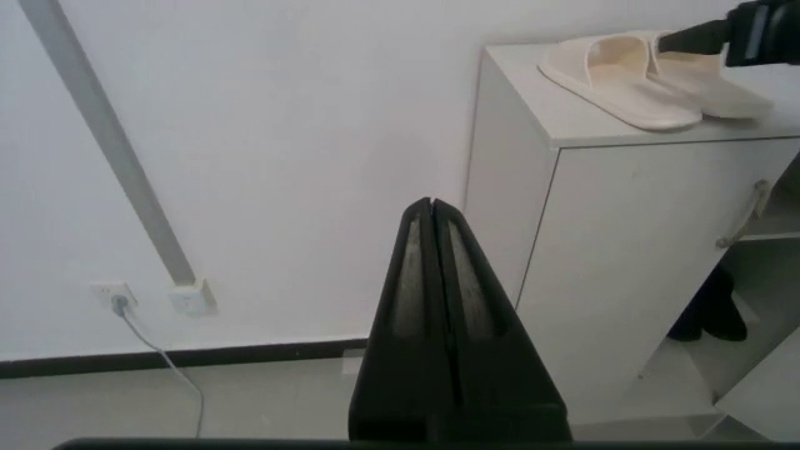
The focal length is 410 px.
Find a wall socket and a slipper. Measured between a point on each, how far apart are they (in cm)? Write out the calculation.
Wall socket: at (106, 289), depth ≈ 71.5 cm
Slipper: at (595, 66), depth ≈ 38.9 cm
Difference across the image ≈ 74.2 cm
Depth difference = 71.5 - 38.9 = 32.6 cm
Total distance = √(difference across the image² + depth difference²) = √(74.2² + 32.6²) = 81.0 cm
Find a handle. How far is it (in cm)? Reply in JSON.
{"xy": [763, 186], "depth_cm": 36.2}
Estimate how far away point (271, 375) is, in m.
0.858
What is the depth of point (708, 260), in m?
0.428
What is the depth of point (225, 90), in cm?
51.8
